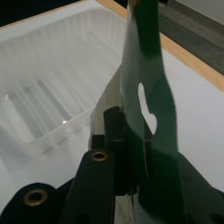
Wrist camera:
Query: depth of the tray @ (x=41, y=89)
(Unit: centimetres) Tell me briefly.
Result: Depth: 34.4 centimetres.
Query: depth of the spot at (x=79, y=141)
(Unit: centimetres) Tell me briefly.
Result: Depth: 29.6 centimetres.
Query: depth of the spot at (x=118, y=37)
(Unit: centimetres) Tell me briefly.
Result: Depth: 34.7 centimetres.
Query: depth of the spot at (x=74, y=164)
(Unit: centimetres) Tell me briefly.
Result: Depth: 27.6 centimetres.
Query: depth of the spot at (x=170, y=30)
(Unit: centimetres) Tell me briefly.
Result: Depth: 156.4 centimetres.
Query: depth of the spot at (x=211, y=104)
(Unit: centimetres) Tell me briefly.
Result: Depth: 35.3 centimetres.
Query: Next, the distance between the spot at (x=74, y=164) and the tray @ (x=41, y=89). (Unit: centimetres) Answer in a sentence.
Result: My estimate is 14.8 centimetres.
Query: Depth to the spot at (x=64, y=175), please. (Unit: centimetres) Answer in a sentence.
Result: The spot at (x=64, y=175) sits about 26.7 centimetres away.
